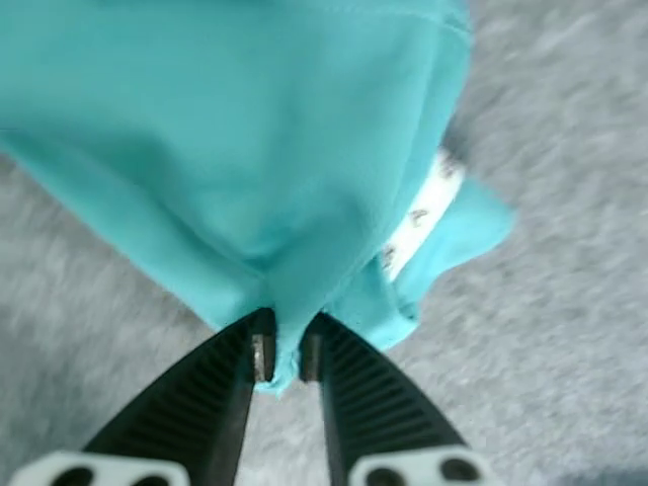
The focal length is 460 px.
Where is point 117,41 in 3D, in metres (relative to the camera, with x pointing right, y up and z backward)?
(-0.051, 0.050, -0.118)

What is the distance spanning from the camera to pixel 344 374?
0.101 meters

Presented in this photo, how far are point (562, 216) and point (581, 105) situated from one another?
35 mm

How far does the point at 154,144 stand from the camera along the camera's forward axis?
0.125m

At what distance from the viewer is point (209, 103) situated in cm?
12.4

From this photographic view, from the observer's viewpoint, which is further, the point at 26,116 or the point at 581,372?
the point at 581,372

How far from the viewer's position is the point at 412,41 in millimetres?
121

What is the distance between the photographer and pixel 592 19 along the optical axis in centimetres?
13.2

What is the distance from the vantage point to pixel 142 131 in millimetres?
124

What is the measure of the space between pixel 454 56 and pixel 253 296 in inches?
3.46

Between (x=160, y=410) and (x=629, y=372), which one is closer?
(x=160, y=410)

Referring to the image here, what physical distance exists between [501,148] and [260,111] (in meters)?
0.074

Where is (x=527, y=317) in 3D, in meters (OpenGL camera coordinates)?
(0.073, -0.028, -0.161)

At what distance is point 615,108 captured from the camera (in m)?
0.141

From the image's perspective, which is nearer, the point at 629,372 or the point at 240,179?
the point at 240,179

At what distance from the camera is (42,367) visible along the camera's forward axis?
155 mm

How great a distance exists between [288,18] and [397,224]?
61mm

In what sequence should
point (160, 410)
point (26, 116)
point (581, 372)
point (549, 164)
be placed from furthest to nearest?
point (581, 372) → point (549, 164) → point (26, 116) → point (160, 410)

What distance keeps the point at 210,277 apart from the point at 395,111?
0.229 ft

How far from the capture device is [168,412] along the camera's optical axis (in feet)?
0.288

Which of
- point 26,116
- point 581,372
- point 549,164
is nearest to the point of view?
point 26,116

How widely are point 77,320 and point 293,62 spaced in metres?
0.107

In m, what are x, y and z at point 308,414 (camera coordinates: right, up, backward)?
(-0.004, -0.065, -0.169)
